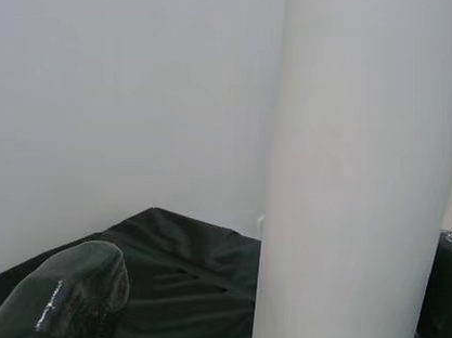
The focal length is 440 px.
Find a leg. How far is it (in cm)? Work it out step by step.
Pixel: (352, 239)
Endpoints: (265, 216), (439, 234)
Size in pixels = sqrt((439 - 265)^2 + (234 - 216)^2) = 175 px
True size: about 3.1 cm
Distance from the camera = focal length * true size / size in pixels = 440 * 3.1 / 175 = 7.8 cm
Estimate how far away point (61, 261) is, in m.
0.079
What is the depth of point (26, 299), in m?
0.067
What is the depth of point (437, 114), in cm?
6.7
